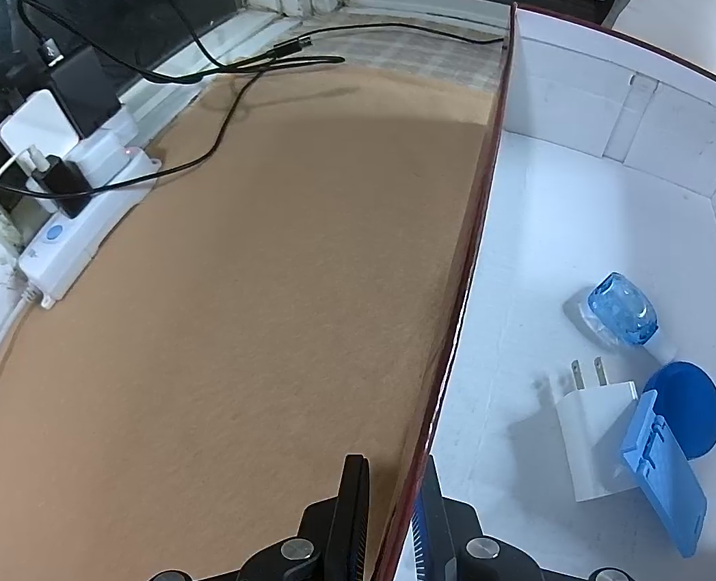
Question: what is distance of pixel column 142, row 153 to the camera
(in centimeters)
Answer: approximately 27.0 centimeters

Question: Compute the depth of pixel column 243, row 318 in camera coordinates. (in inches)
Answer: approximately 8.3 inches

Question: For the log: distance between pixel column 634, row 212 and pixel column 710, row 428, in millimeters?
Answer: approximately 148 millimeters

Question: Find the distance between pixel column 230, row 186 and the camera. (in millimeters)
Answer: approximately 269 millimeters

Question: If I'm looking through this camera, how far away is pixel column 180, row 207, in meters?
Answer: approximately 0.265 meters

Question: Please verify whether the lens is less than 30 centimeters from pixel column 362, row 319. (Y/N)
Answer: Y

